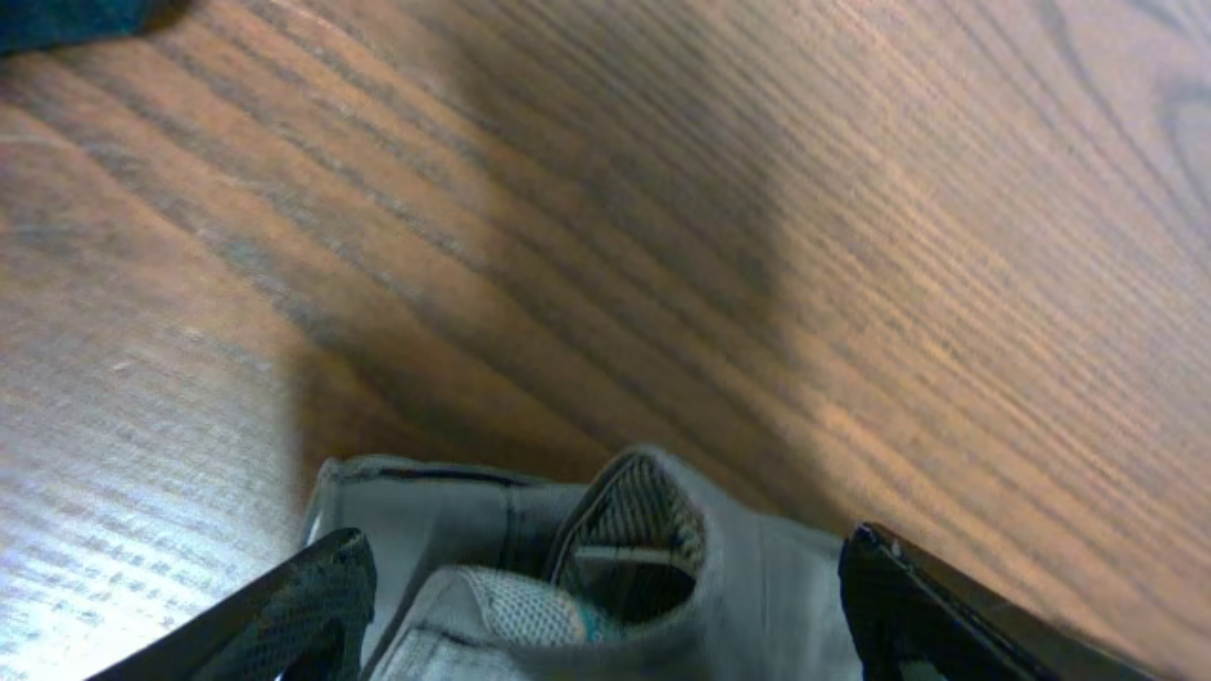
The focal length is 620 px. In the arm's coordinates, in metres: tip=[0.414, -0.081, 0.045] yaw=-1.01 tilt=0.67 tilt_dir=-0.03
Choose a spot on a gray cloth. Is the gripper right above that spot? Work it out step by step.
Gray cloth: at (625, 577)
Going straight down, the gripper lands at: (522, 507)
Offset right in the picture ≈ 0.020 m
Offset up in the picture ≈ -0.015 m
Picture right, in the arm's axes = (cos(yaw), sin(yaw)) = (cos(-1.01), sin(-1.01)) = (0.532, -0.847)
Picture up, in the arm's axes = (-sin(yaw), cos(yaw)) = (0.847, 0.532)
Move = offset right × picture right + offset up × picture up = 0.020 × (0.532, -0.847) + (-0.015) × (0.847, 0.532) = (-0.002, -0.025) m
Target = tip + move = (0.414, -0.081) + (-0.002, -0.025) = (0.412, -0.106) m
Length of the move = √((-0.002)² + (-0.025)²) = 0.025 m
Lined up (within 0.02 m)? 0.025 ≥ 0.02, so no
